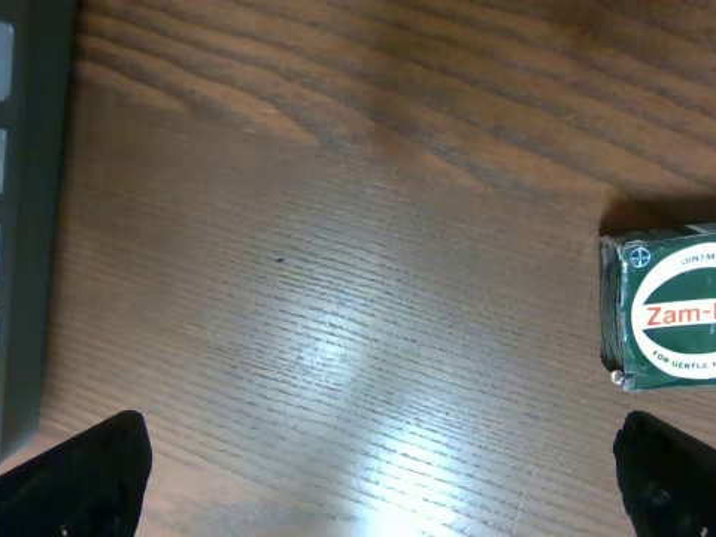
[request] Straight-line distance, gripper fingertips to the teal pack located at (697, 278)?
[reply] Around 15.4 centimetres to the teal pack located at (697, 278).
